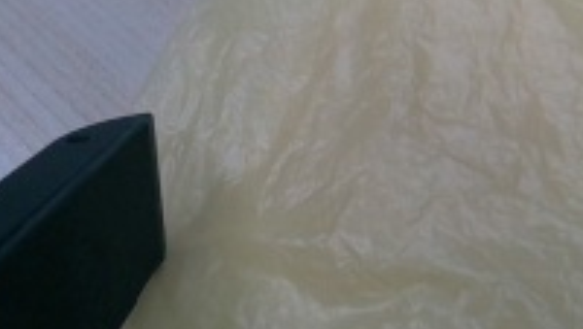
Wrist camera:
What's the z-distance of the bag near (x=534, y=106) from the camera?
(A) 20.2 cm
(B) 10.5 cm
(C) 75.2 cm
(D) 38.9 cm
B
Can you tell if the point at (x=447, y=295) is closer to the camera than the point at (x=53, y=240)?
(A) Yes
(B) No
B
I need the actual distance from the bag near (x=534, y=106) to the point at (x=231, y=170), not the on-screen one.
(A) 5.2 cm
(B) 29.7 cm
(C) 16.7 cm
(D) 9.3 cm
A
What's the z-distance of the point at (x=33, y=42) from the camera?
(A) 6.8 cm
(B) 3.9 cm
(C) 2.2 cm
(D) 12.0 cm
D
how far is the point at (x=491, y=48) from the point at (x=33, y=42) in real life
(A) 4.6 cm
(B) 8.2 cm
B
